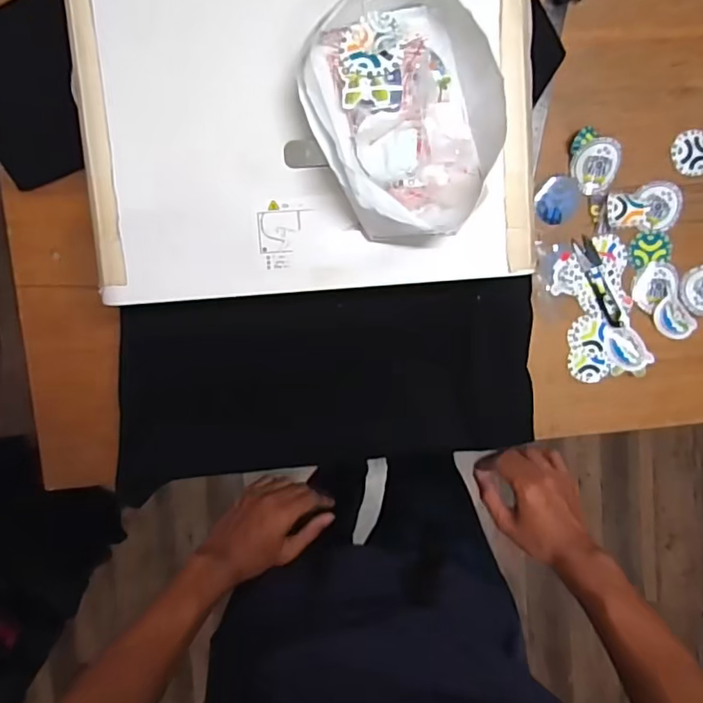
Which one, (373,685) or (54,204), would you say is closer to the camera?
(373,685)

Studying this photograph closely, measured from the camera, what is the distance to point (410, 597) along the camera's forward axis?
0.493 meters

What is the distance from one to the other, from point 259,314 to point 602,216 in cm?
44.3

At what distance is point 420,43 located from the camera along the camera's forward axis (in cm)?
47.0

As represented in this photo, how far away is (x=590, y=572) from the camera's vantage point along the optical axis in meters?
0.532

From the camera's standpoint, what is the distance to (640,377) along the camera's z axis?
67.7 centimetres

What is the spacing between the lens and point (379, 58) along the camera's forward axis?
0.456 metres

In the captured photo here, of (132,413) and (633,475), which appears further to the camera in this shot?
(633,475)

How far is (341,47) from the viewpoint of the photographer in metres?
0.461

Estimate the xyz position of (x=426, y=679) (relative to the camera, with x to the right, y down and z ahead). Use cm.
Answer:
(5.5, 24.2, 40.0)

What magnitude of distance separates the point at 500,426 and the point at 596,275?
22.1cm

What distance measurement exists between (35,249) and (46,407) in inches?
7.23

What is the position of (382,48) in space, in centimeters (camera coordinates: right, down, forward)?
(2.6, -25.4, 45.6)

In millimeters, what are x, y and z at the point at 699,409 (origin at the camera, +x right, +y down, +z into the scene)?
(446, 75, 700)

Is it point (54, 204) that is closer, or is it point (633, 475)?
point (54, 204)

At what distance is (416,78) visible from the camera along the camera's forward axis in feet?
1.528

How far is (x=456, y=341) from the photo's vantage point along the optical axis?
0.673 metres

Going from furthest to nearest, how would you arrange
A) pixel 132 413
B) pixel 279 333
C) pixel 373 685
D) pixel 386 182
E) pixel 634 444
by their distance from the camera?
1. pixel 634 444
2. pixel 279 333
3. pixel 132 413
4. pixel 386 182
5. pixel 373 685

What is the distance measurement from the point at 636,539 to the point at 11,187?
166.2cm

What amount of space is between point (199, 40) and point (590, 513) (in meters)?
1.516

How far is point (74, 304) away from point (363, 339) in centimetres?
36.9

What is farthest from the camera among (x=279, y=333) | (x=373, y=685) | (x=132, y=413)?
(x=279, y=333)

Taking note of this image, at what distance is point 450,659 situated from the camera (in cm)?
42.2
